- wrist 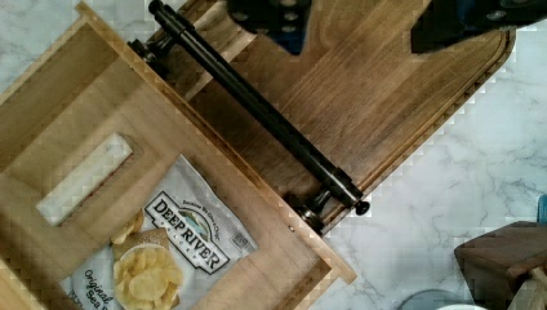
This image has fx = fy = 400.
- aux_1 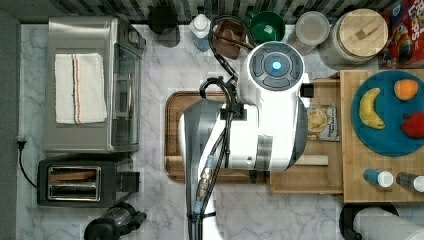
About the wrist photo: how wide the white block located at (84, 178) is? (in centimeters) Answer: 2.8
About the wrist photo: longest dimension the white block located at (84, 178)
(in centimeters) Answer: 11.4
